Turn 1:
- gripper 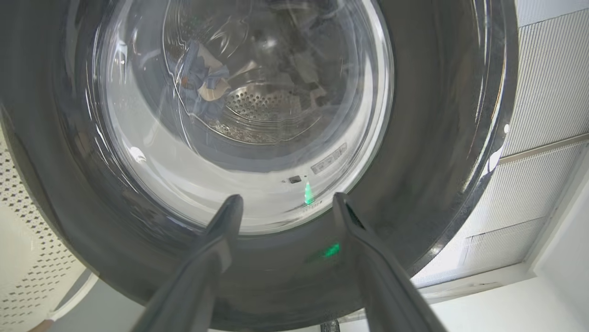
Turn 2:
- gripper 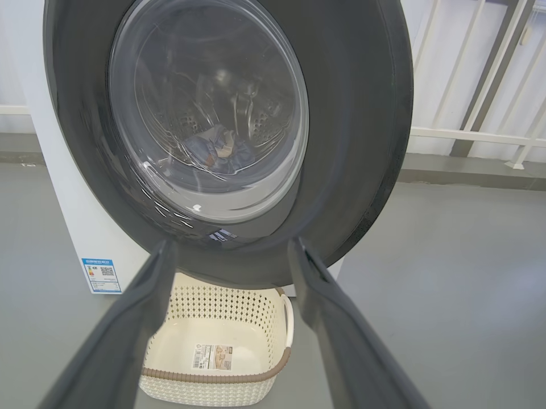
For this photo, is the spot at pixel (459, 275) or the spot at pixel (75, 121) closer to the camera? spot at pixel (75, 121)
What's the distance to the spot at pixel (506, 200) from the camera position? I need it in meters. 1.29
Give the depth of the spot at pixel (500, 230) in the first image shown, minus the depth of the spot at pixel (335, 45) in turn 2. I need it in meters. 1.56
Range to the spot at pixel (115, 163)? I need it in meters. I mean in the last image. 0.40
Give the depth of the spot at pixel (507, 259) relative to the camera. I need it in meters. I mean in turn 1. 1.89
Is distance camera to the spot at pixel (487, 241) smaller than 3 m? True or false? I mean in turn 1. true
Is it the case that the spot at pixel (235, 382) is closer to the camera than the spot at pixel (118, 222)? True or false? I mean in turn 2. true
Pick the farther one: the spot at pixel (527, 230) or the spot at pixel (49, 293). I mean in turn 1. spot at pixel (527, 230)
